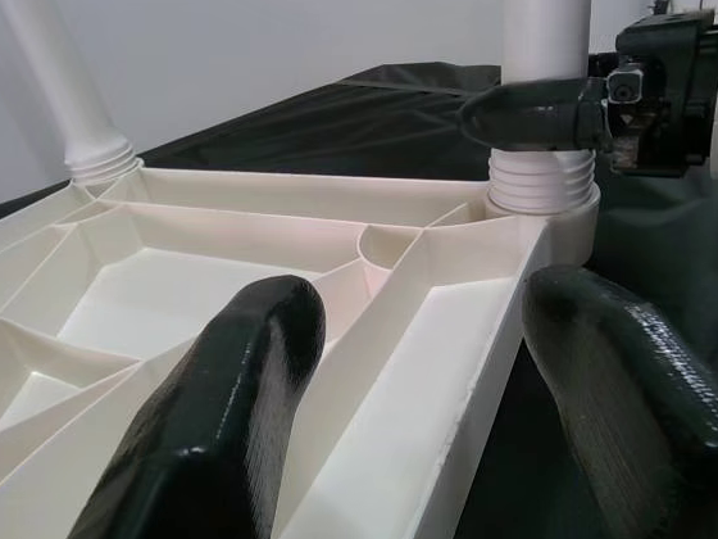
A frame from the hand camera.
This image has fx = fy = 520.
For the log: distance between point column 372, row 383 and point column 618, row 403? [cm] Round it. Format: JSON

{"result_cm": 13}

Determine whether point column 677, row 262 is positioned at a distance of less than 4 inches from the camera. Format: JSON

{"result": false}

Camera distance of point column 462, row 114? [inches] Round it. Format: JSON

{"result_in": 9}

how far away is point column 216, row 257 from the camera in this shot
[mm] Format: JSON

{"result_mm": 315}

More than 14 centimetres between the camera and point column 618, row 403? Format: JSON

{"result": false}

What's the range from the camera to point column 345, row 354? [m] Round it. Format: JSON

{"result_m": 0.18}

